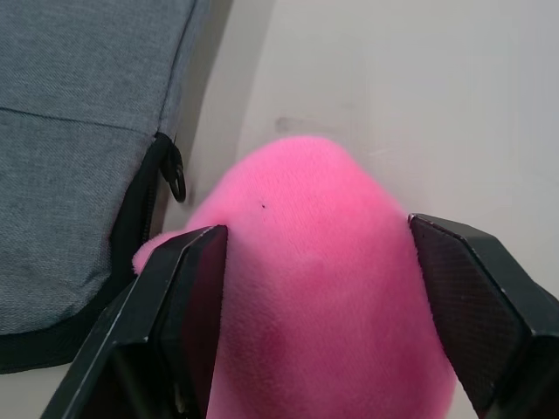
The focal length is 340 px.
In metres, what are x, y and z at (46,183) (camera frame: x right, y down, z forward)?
(-0.077, -0.008, 0.112)

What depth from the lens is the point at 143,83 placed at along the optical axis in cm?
13.3

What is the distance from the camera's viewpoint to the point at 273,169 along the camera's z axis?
104mm

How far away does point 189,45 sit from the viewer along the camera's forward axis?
145 millimetres

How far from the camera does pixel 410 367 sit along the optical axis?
83 millimetres

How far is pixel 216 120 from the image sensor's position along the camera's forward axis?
155 mm

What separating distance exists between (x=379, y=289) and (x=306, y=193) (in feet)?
0.106

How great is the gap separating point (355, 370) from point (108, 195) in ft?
0.300

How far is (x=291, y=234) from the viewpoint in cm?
9.3

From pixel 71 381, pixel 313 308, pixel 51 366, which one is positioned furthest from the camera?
pixel 51 366

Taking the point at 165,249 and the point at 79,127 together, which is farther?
the point at 79,127

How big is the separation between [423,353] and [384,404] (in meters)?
0.015

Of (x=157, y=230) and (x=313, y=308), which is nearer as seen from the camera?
(x=313, y=308)

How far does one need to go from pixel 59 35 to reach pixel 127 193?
77 millimetres

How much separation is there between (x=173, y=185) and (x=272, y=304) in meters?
0.069

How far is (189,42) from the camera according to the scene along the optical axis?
14.5 cm

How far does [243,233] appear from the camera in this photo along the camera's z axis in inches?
3.77

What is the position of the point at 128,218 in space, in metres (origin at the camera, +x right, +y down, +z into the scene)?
(-0.050, 0.004, 0.113)

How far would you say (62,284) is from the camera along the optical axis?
0.332 feet

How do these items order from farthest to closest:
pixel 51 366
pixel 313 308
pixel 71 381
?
pixel 51 366, pixel 313 308, pixel 71 381

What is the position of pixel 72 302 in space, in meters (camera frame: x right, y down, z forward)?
(-0.062, 0.028, 0.102)

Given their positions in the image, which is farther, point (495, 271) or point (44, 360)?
point (44, 360)

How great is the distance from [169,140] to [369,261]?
84 mm
